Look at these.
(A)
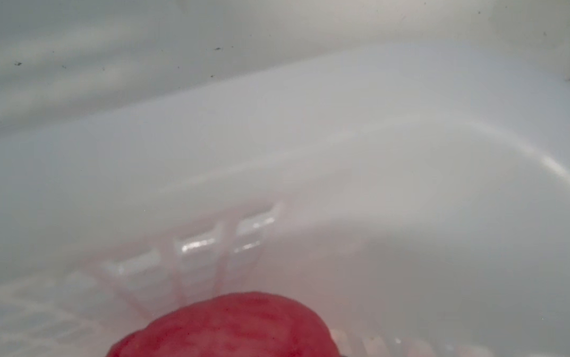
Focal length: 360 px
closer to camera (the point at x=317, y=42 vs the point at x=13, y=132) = point at x=13, y=132
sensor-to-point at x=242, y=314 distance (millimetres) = 82
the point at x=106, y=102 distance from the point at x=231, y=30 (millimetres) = 66
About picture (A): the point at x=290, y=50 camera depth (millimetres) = 171
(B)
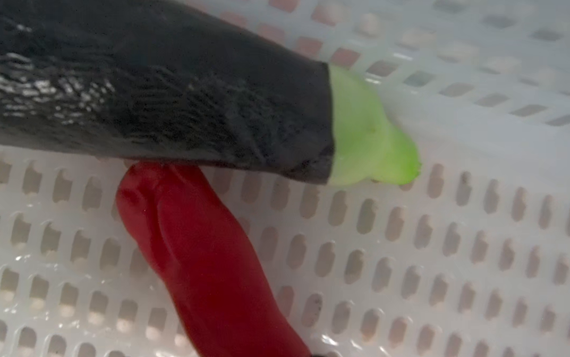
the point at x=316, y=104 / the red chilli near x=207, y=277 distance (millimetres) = 51
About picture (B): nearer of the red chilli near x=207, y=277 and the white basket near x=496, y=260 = red chilli
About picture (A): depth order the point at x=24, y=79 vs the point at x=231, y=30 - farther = point at x=231, y=30
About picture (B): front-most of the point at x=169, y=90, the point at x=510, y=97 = point at x=169, y=90
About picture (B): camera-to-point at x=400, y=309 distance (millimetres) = 130
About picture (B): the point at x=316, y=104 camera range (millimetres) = 90
